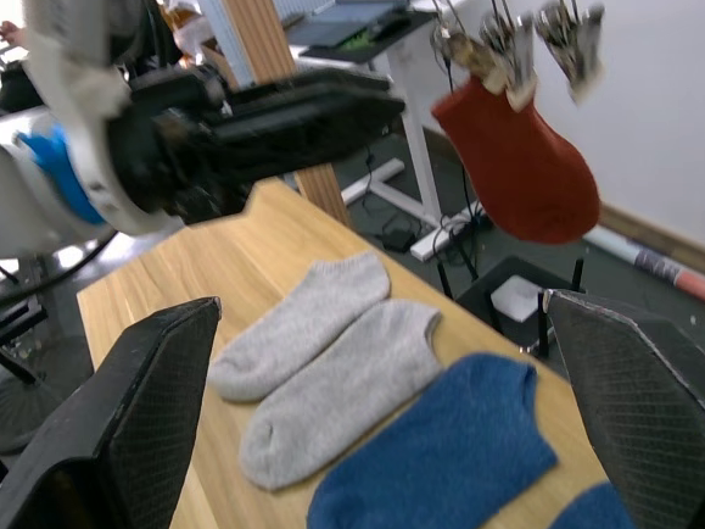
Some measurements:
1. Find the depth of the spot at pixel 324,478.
It's roughly 311 mm from the lens.
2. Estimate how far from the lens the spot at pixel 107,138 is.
172 mm from the camera.
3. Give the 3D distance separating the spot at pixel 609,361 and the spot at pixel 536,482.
My estimate is 231 mm.
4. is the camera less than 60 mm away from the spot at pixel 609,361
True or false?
False
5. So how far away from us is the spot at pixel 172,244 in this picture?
It's about 608 mm away.
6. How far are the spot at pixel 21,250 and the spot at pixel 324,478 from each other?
Close to 222 mm.
